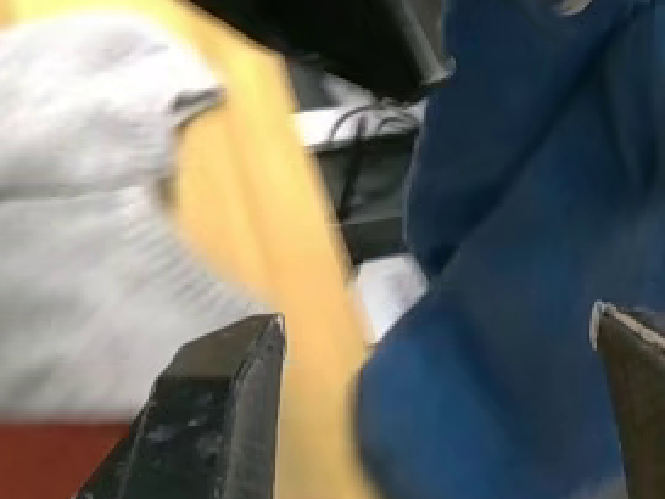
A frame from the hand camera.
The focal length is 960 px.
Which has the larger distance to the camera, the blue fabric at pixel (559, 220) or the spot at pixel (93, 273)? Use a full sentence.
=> Between the blue fabric at pixel (559, 220) and the spot at pixel (93, 273), the one lying at greater depth is the spot at pixel (93, 273).
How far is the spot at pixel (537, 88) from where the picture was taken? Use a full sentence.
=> The spot at pixel (537, 88) sits 24 cm from the camera.
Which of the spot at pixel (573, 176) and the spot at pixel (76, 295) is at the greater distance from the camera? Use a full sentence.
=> For the spot at pixel (573, 176) versus the spot at pixel (76, 295), the deeper object is the spot at pixel (76, 295).
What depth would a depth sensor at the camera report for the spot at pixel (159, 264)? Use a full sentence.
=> The distance between the camera and the spot at pixel (159, 264) comes out to 33 cm.
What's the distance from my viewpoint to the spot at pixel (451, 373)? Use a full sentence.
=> The distance between the lens and the spot at pixel (451, 373) is 30 cm.
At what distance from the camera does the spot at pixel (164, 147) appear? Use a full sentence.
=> The scene depth at the spot at pixel (164, 147) is 36 cm.
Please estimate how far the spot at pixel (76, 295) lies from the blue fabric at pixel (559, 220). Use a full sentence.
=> The spot at pixel (76, 295) and the blue fabric at pixel (559, 220) are 16 cm apart.
